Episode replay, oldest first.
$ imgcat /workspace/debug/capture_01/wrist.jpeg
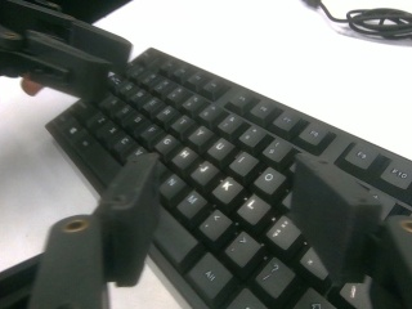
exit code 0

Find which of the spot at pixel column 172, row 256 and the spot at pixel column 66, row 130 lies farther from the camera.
the spot at pixel column 66, row 130
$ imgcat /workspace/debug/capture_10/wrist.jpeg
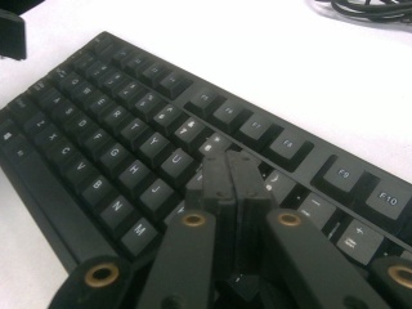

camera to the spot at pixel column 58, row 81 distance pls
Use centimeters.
21 cm
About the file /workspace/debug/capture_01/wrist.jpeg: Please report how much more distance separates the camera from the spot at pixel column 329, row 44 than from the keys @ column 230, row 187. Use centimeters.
10 cm
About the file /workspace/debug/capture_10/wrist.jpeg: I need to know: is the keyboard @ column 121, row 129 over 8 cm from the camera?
yes
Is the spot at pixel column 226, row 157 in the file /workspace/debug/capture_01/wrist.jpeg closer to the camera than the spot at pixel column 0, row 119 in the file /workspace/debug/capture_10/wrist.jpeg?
yes
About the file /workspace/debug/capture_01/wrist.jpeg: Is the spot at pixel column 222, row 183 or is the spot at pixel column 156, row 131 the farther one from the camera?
the spot at pixel column 156, row 131
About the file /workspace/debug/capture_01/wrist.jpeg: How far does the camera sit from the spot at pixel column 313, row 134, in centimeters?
17 cm
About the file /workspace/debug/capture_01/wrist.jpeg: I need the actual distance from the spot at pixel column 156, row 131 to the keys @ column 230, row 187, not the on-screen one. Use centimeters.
7 cm
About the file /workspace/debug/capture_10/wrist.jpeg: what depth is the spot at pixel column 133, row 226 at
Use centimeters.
13 cm
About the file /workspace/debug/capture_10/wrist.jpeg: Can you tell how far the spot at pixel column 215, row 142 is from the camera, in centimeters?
15 cm
